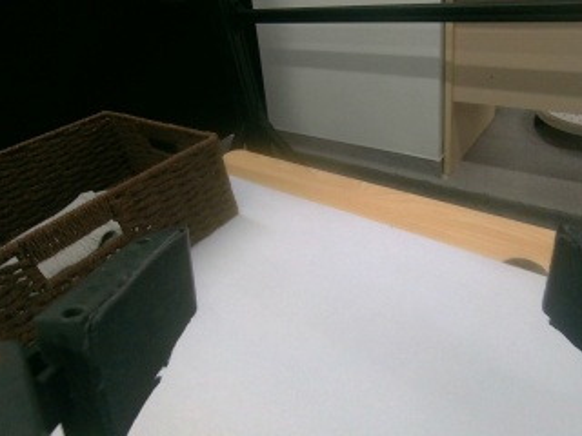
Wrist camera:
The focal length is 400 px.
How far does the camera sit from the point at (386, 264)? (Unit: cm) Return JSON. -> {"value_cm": 41.9}
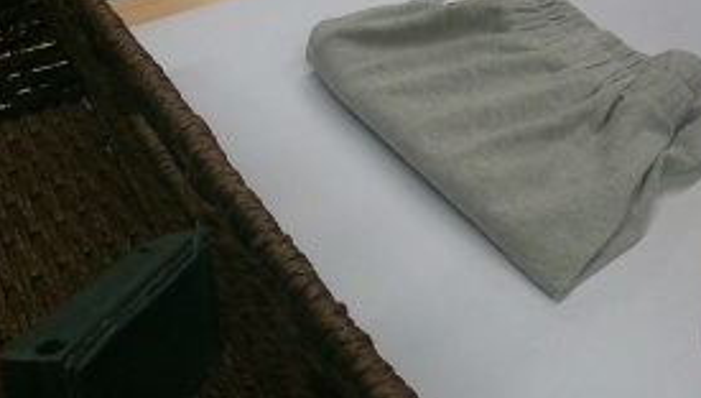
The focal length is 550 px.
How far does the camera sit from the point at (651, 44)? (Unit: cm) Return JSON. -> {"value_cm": 38.7}
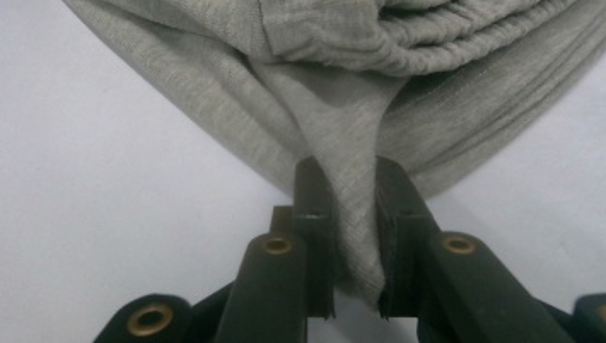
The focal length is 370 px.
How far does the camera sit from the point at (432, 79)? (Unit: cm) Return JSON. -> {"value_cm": 11.9}
